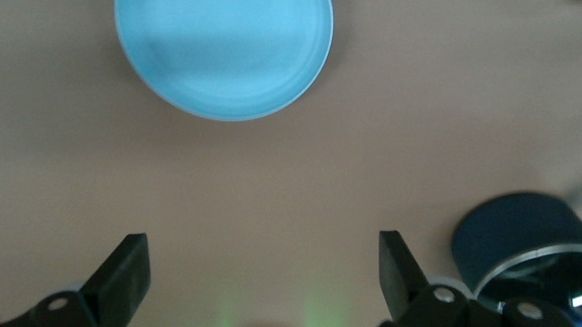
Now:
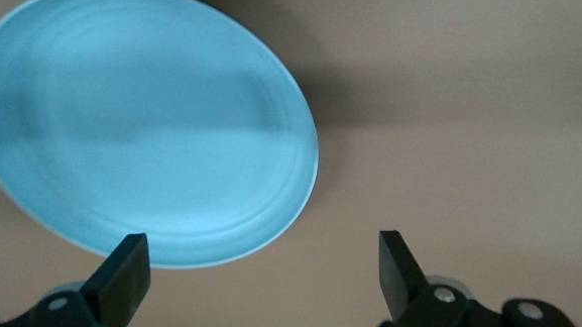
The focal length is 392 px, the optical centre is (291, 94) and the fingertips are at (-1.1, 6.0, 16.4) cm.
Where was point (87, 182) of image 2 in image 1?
[177, 59]
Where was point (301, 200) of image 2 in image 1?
[320, 63]
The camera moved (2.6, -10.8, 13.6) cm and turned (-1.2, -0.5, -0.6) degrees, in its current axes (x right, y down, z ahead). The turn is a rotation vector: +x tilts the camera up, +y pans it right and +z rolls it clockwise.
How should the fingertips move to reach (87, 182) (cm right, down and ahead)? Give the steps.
Match in image 1: (177, 59)
Lens distortion: small
Without the rotation = (177, 59) rotated by (1.2, 0.5, 0.6) degrees = (181, 50)
Shift in y = 50 - 182 = -132 px
Pixels from centre = 50 - 94 = -44 px
Depth = (focal length * move down - pixels from centre * move ahead) / shift = (392 * (-10.8) - (-44) * 13.6) / (-132) = (-4233.6 - (-598.4)) / (-132) = -3635.2 / (-132) = 27.5 cm
Right of the camera ~ -14.5 cm
Down from the camera ~ 6.2 cm
Offset = (right, down, depth) - fingertips = (-14.5, 6.2, 27.5) - (-1.1, 6.0, 16.4) = (-13.4, 0.2, 11.1) cm
Between the fingers? no
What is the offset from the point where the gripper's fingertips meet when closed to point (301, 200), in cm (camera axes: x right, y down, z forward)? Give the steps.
Match in image 1: (320, 63)
Lens distortion: small
Without the rotation = (320, 63) rotated by (1.2, 0.5, 0.6) degrees = (324, 55)
Shift in y = 55 - 200 = -145 px
Pixels from centre = 55 - 94 = -39 px
Depth = (focal length * move down - pixels from centre * move ahead) / shift = (392 * (-10.8) - (-39) * 13.6) / (-145) = (-4233.6 - (-530.4)) / (-145) = -3703.2 / (-145) = 25.5 cm
Right of the camera = (x - centre x) * depth / focal length = (301 - 291) * 25.5 / 392 = 0.7 cm
Down from the camera = (y - centre y) * depth / focal length = (200 - 94) * 25.5 / 392 = 6.9 cm
Offset = (right, down, depth) - fingertips = (0.7, 6.9, 25.5) - (-1.1, 6.0, 16.4) = (1.8, 0.9, 9.1) cm
Between the fingers? no
